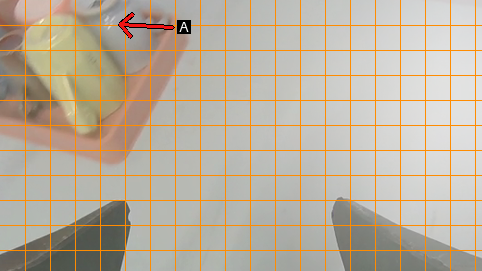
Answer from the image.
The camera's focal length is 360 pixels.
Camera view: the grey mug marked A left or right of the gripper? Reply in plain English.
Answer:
The grey mug marked A is positioned to the gripper's left.
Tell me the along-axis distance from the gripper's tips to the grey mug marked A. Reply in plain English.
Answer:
Projected onto the approach axis, the distance from the fingertips to the grey mug marked A comes to 322 mm.
